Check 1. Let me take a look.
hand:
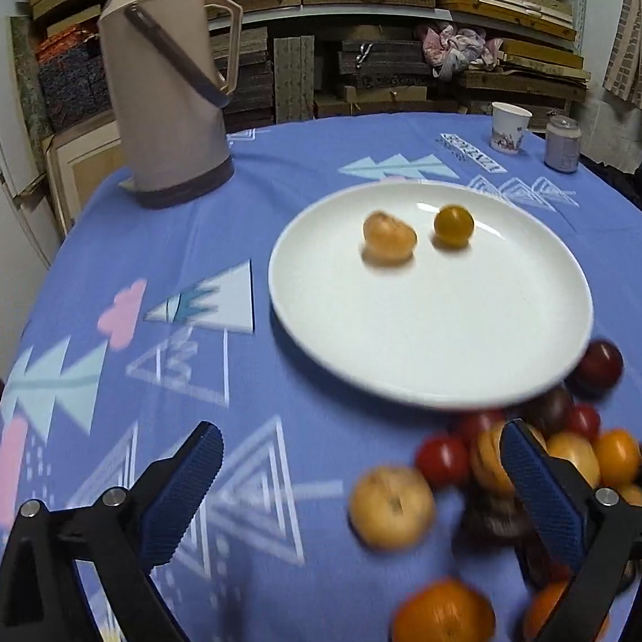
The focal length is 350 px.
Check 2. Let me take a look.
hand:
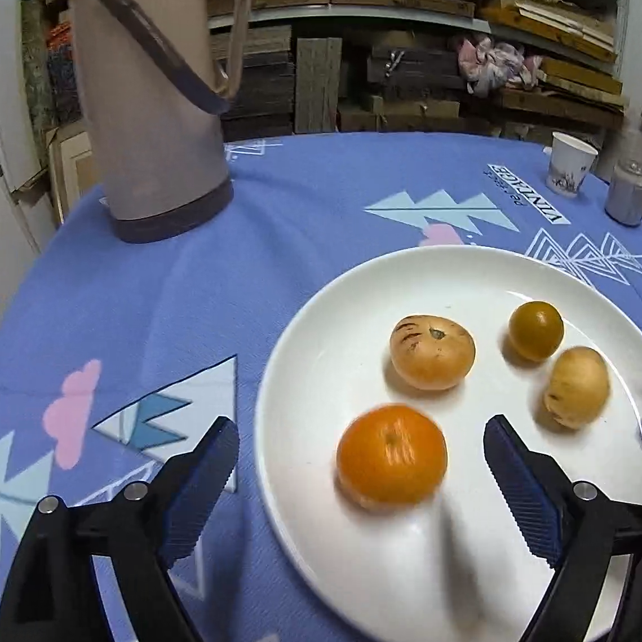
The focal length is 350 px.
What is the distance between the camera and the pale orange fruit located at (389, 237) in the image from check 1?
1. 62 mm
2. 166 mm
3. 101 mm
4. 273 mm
4. 273 mm
